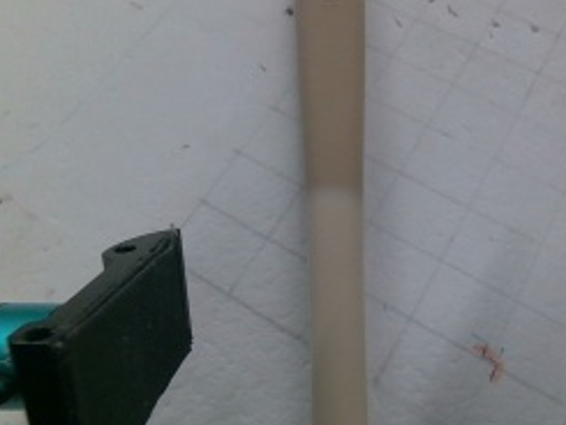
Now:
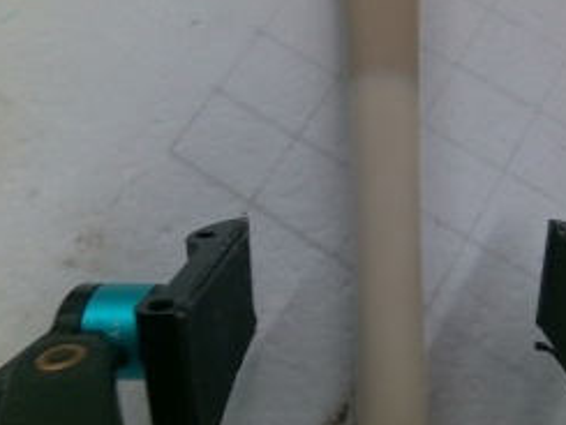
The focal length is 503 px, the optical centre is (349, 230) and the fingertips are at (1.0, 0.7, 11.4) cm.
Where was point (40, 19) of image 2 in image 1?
[62, 149]
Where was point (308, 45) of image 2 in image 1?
[277, 161]
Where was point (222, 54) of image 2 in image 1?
[208, 171]
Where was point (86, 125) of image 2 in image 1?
[95, 234]
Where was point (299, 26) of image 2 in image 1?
[270, 146]
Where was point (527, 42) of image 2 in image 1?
[459, 151]
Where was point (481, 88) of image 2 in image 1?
[421, 191]
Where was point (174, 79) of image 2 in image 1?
[168, 194]
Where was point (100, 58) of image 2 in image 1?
[108, 179]
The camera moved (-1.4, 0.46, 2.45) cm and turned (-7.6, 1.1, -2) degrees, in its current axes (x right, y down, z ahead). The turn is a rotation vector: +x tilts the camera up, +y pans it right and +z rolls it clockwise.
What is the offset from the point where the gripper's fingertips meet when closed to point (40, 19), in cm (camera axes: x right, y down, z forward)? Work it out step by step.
Match in image 1: (62, 149)
Lens distortion: small
Corrected for the turn = (62, 149) rotated by (7.6, -1.1, 2) degrees = (44, 67)
Disparity in y = 67 - 19 = 48 px
Pixels from centre = 67 - 230 = -163 px
Depth = (focal length * move down - pixels from centre * move ahead) / disparity = (503 * 0.46 - (-163) * 2.45) / 48 = (231.38 - (-399.35)) / 48 = 630.73 / 48 = 13.1 cm
Right of the camera = (x - centre x) * depth / focal length = (40 - 349) * 13.1 / 503 = -8.0 cm
Down from the camera = (y - centre y) * depth / focal length = (19 - 230) * 13.1 / 503 = -5.5 cm
From the fingertips = (right, down, depth) - fingertips = (-8.0, -5.5, 13.1) - (1.0, 0.7, 11.4) = (-9.0, -6.2, 1.7) cm
Is that point where the fingertips would close? no
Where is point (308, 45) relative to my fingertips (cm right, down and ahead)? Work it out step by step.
Match in image 1: (277, 161)
Lens distortion: small
Corrected for the turn = (277, 161) rotated by (7.6, -1.1, 2) degrees = (269, 88)
Disparity in y = 88 - 45 = 43 px
Pixels from centre = 88 - 230 = -142 px
Depth = (focal length * move down - pixels from centre * move ahead) / disparity = (503 * 0.46 - (-142) * 2.45) / 43 = (231.38 - (-347.9)) / 43 = 579.28 / 43 = 13.5 cm
Right of the camera = (x - centre x) * depth / focal length = (308 - 349) * 13.5 / 503 = -1.1 cm
Down from the camera = (y - centre y) * depth / focal length = (45 - 230) * 13.5 / 503 = -5.0 cm
From the fingertips = (right, down, depth) - fingertips = (-1.1, -5.0, 13.5) - (1.0, 0.7, 11.4) = (-2.1, -5.7, 2.1) cm
Is that point where the fingertips would close? no
